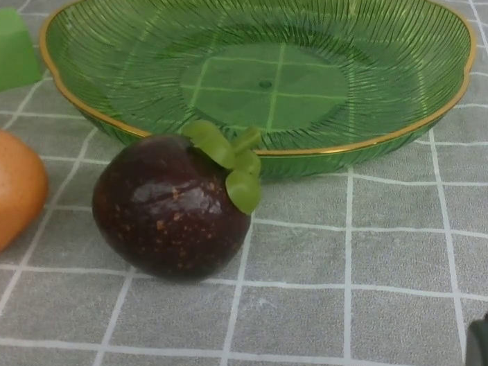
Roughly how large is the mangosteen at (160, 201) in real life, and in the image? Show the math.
Physical size: about 6.7 cm
Edges: (92, 201), (258, 201)
Size in pixels = 258 - 92 = 166 px
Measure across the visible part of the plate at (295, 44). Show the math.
Physical size: about 23.6 cm
Edges: (47, 65), (471, 65)
Size in pixels = 471 - 47 = 424 px
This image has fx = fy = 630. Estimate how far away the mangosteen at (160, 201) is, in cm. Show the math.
Depth = focal length * physical size / size in pixels = 630 * 6.7 / 166 = 25.4 cm
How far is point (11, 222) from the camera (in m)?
0.264
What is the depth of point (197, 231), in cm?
24.8
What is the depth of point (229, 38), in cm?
44.6
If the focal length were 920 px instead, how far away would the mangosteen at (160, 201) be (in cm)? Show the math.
Depth = focal length * physical size / size in pixels = 920 * 6.7 / 166 = 37.1 cm
